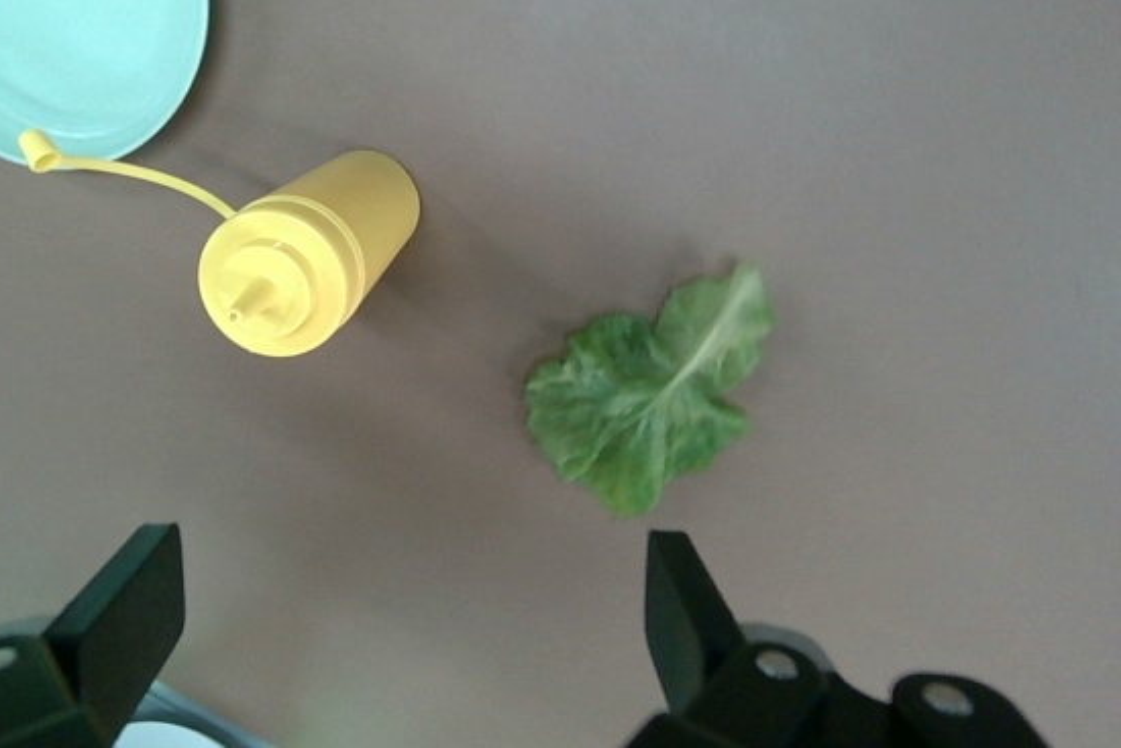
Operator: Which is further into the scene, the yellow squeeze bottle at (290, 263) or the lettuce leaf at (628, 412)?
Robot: lettuce leaf
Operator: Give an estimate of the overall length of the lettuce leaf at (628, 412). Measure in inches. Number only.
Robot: 6.3
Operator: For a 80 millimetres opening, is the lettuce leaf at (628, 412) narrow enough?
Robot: no
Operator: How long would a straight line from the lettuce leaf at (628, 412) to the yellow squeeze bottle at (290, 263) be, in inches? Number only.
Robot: 9.7
